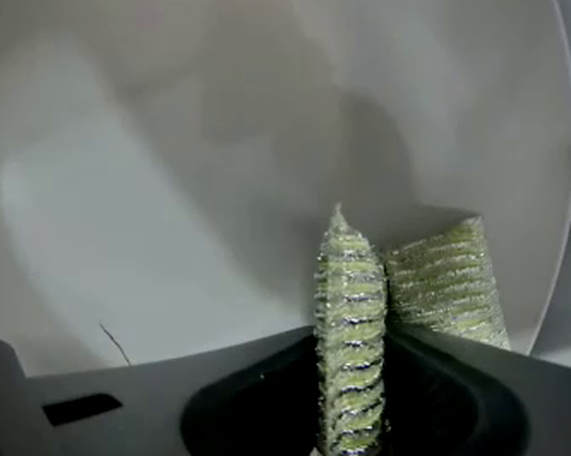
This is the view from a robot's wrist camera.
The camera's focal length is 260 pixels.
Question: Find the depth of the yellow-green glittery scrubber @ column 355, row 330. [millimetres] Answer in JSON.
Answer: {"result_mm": 84}

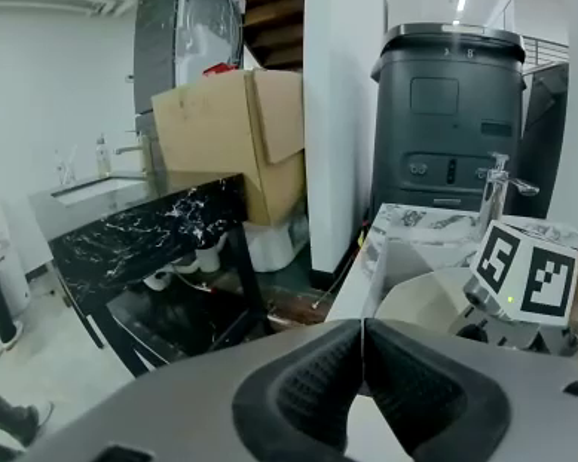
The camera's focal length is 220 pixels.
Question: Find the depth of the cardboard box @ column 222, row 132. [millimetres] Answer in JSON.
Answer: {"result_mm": 662}

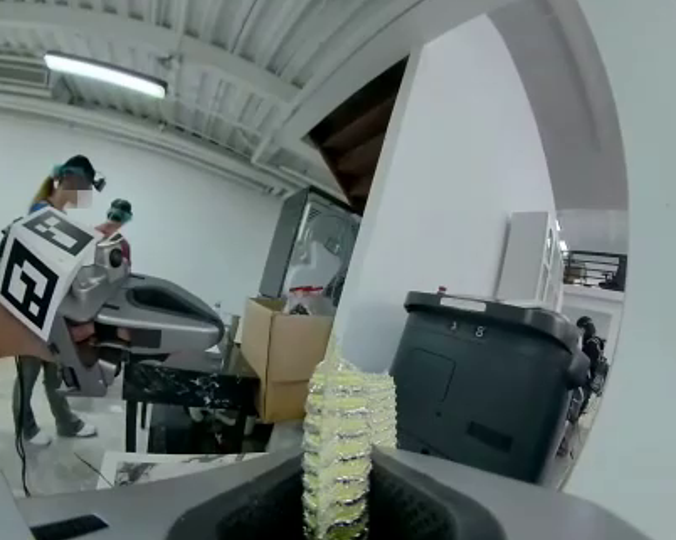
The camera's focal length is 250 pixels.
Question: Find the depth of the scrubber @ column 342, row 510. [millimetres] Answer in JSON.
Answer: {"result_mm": 64}

